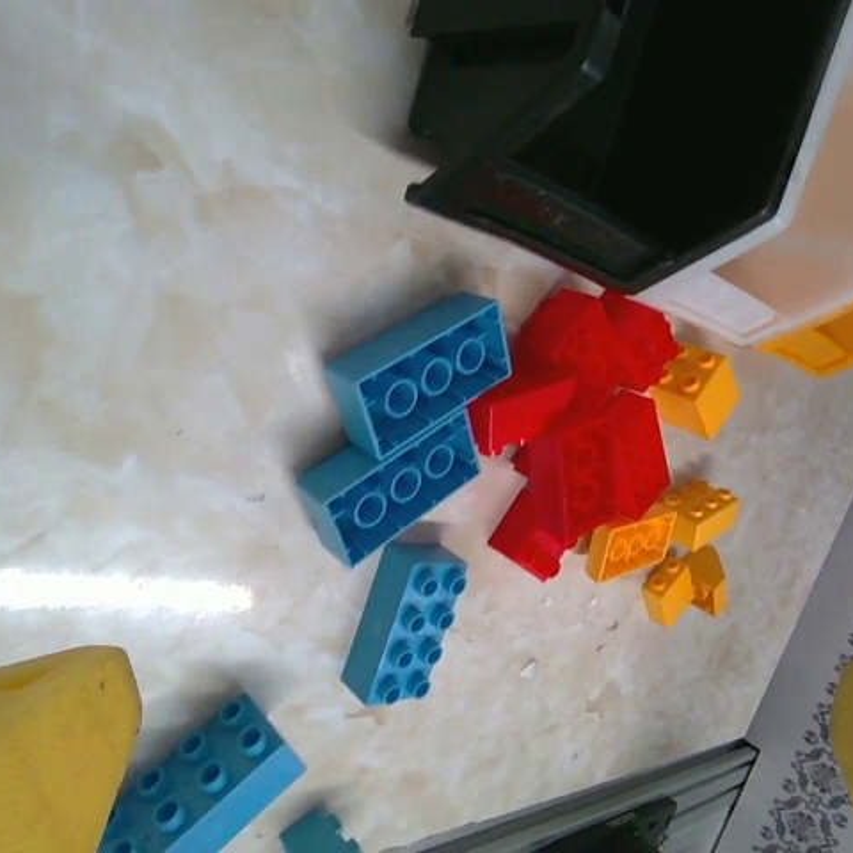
One person says the small blue lego at x=418, y=581 is left of the blue brick at x=191, y=804 in the camera view; another says right. Which word did the mistaken person use: left or right? -> left
In standard pixel coordinates, does the small blue lego at x=418, y=581 have a smaller x-coordinate than the blue brick at x=191, y=804? -> no
If this photo were flipped upside down, would the blue brick at x=191, y=804 appear above the small blue lego at x=418, y=581? -> yes
